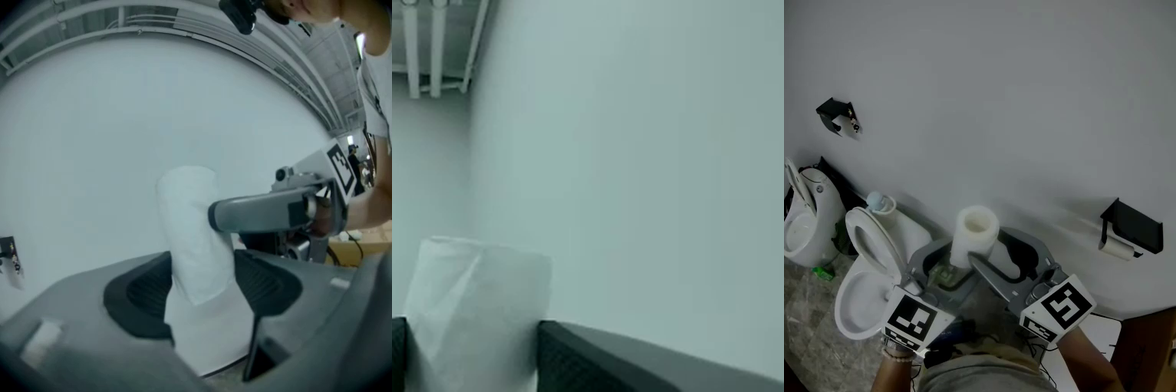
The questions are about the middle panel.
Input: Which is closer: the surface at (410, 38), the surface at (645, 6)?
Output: the surface at (645, 6)
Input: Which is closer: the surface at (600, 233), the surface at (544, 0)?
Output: the surface at (600, 233)
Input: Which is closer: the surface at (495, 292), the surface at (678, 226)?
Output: the surface at (495, 292)
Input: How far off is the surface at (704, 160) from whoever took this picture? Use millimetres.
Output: around 292 millimetres
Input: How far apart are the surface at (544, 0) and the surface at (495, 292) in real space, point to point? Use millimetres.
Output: around 828 millimetres
